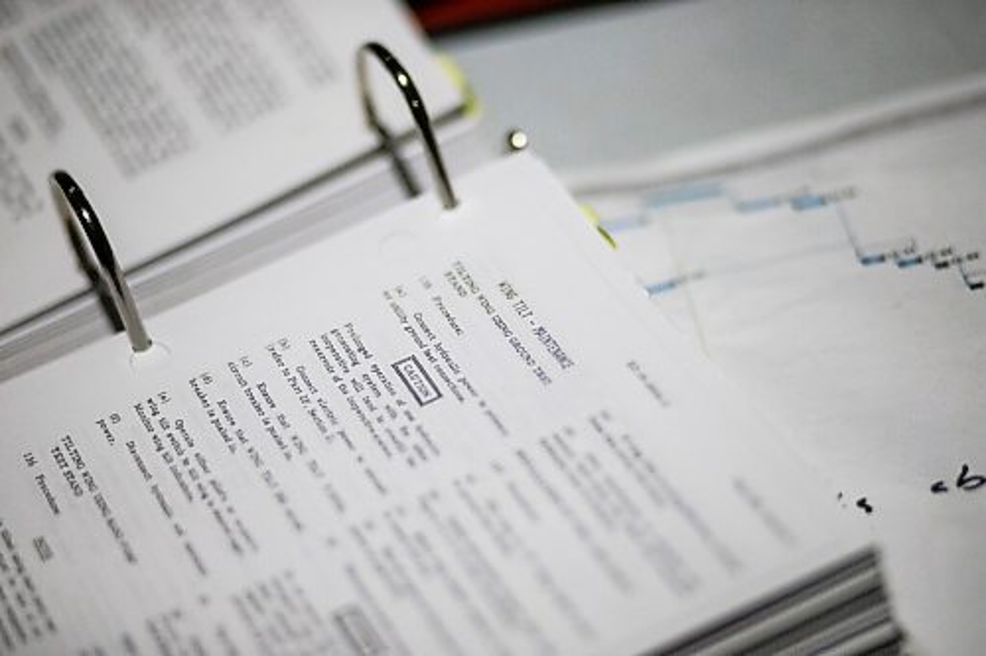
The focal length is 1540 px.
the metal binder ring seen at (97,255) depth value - 0.24 m
